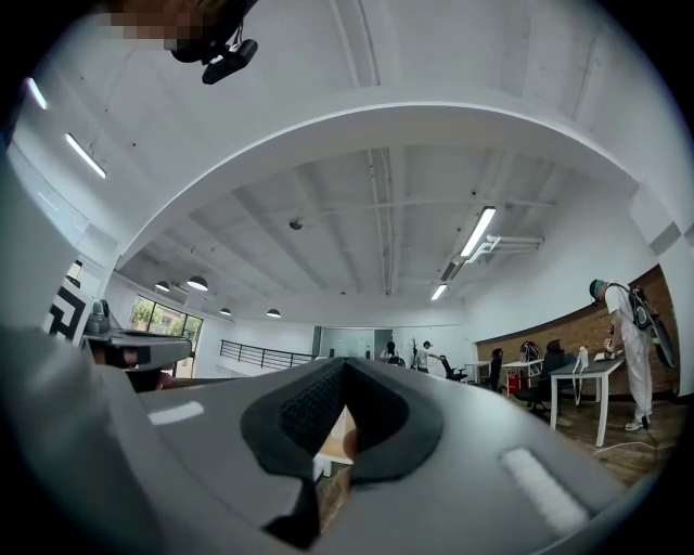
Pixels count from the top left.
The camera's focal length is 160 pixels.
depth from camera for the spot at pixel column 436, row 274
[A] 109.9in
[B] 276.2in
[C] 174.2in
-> [C] 174.2in
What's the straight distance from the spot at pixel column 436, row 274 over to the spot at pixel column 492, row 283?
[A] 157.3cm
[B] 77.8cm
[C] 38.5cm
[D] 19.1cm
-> [A] 157.3cm
